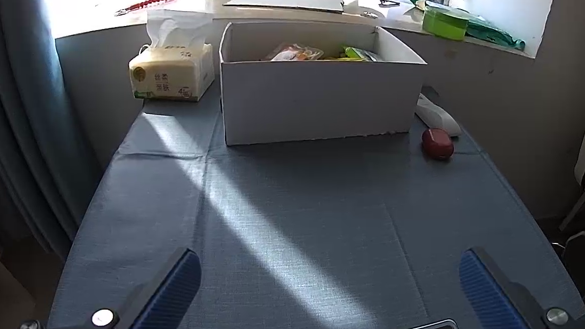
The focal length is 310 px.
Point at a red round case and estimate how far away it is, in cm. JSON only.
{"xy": [437, 143], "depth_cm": 44.0}
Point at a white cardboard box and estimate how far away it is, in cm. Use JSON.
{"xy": [318, 96], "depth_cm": 40.6}
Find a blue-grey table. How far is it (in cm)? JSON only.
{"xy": [298, 214], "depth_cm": 33.4}
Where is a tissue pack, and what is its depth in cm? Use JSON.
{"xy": [170, 72], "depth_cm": 45.6}
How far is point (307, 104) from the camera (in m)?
0.409
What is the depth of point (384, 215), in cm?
34.8
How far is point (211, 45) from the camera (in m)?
0.541
